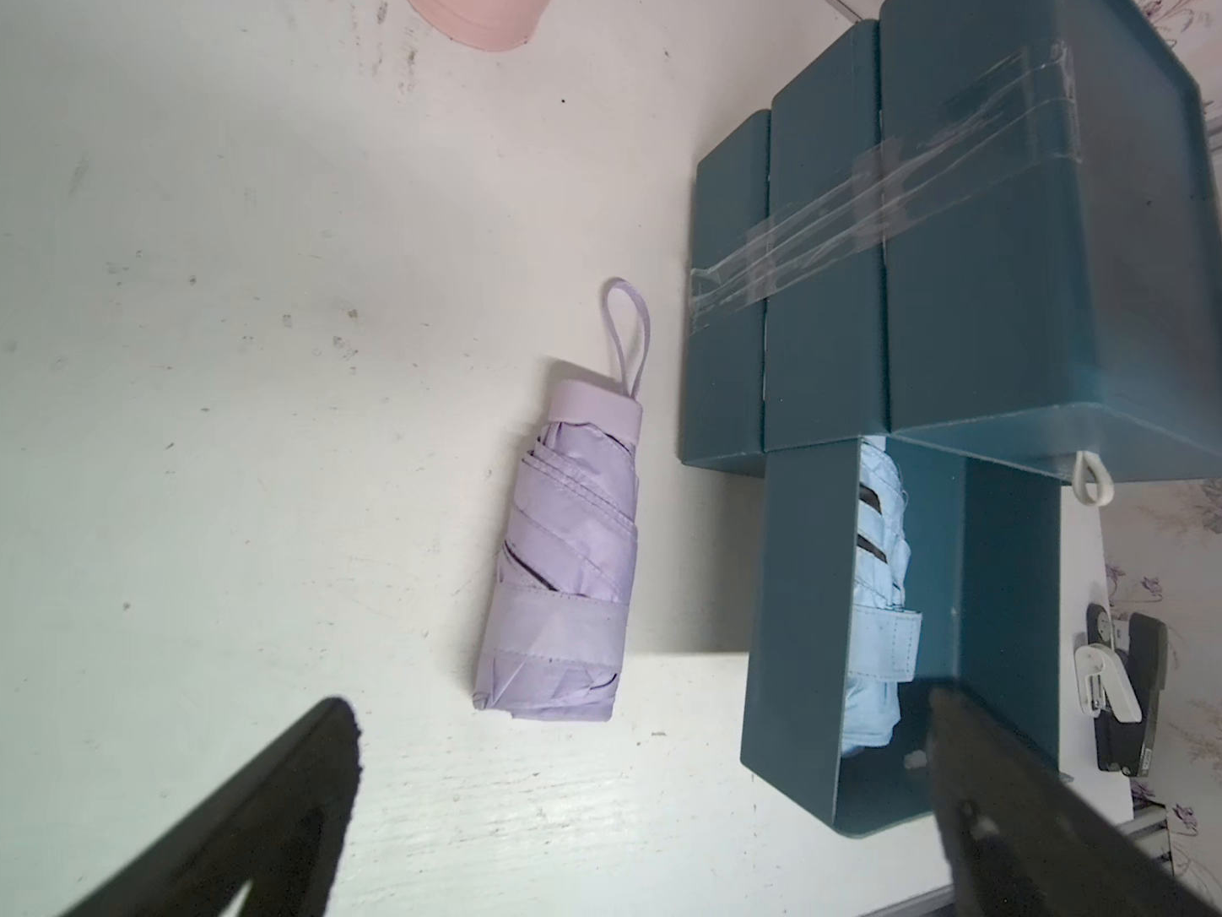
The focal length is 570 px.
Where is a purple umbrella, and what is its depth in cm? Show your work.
Location: (562, 545)
Edges: (541, 720), (607, 281)
Size in the image = √((607 - 541)² + (720 - 281)²) = 444 px
Physical size ≈ 23.1 cm
Distance = focal length · physical size / size in the image = 570 · 23.1 / 444 = 29.7 cm
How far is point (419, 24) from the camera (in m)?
0.320
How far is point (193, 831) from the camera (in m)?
0.067
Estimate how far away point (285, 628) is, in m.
0.244
